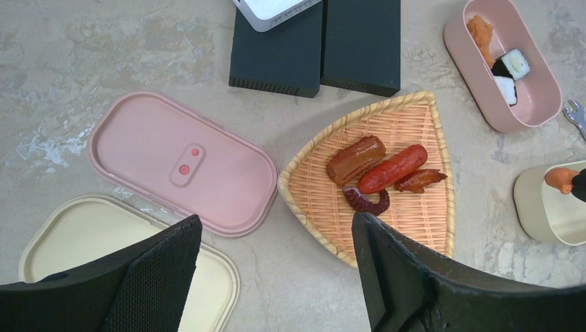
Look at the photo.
Operator: Would a gripper entering from the right border of the photo reach the wicker tray @ <399, 119> sooner than one entering from the left border?
Robot: yes
Operator: If this photo were printed on thin paper and viewed from the printed side, on which side would the wicker tray @ <399, 119> be: right or left?
Robot: right
